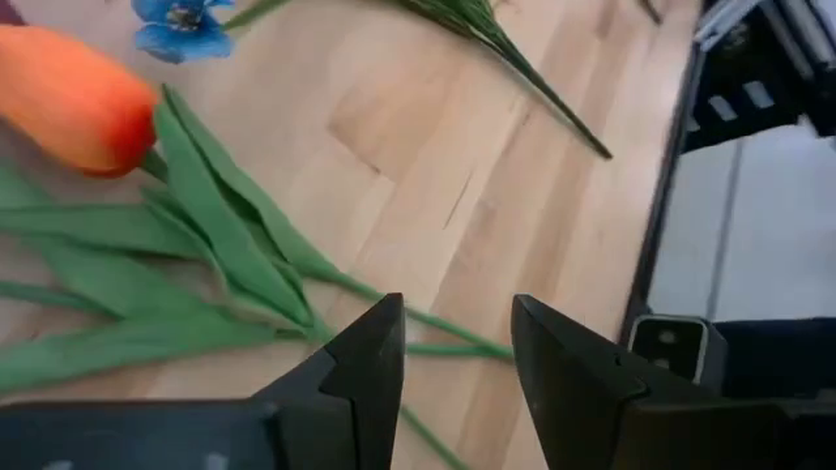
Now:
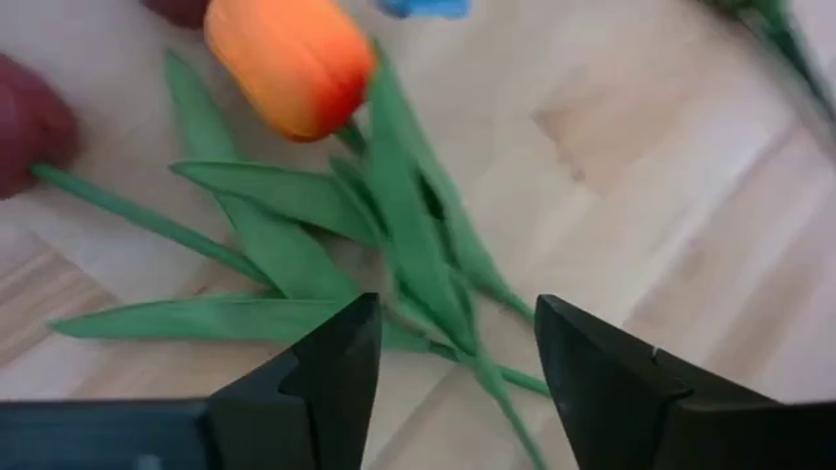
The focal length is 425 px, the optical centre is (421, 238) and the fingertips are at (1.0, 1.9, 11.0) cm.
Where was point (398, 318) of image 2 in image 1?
[241, 315]
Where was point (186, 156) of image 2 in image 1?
out of view
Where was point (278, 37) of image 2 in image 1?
[58, 90]
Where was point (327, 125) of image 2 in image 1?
[127, 160]
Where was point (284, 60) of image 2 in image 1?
[66, 109]
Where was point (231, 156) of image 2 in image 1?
[32, 201]
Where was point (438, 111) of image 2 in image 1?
[239, 136]
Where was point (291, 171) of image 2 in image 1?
[102, 206]
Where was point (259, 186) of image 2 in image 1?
[71, 221]
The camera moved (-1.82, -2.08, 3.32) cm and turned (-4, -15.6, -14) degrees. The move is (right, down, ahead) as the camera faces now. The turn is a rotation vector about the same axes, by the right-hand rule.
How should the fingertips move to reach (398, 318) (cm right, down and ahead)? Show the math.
Match in image 1: (241, 315)
Lens distortion: small
With the camera's turn undone = (241, 315) rotated by (4, 15.6, 14) degrees = (358, 252)
Shift in y = 252 - 318 = -66 px
Pixels from centre = 252 - 238 = 14 px
Depth = (focal length * move down - pixels from centre * move ahead) / shift = (425 * (-2.08) - 14 * 3.32) / (-66) = (-884 - 46.48) / (-66) = -930.48 / (-66) = 14.1 cm
Right of the camera = (x - centre x) * depth / focal length = (398 - 421) * 14.1 / 425 = -0.8 cm
Down from the camera = (y - centre y) * depth / focal length = (318 - 238) * 14.1 / 425 = 2.7 cm
Offset = (right, down, depth) - fingertips = (-0.8, 2.7, 14.1) - (1.0, 1.9, 11.0) = (-1.8, 0.8, 3.1) cm
Is that point where the fingertips would close? no
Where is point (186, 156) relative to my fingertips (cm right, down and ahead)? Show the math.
Match in image 1: out of view, so can't triangulate
Estimated depth ~ 12.7 cm
Right of the camera = (x - centre x) * depth / focal length = (186 - 421) * 12.7 / 425 = -7.0 cm
Down from the camera = (y - centre y) * depth / focal length = (156 - 238) * 12.7 / 425 = -2.5 cm
Offset = (right, down, depth) - fingertips = (-7.0, -2.5, 12.7) - (1.0, 1.9, 11.0) = (-8.0, -4.4, 1.7) cm
Is that point where the fingertips would close? no
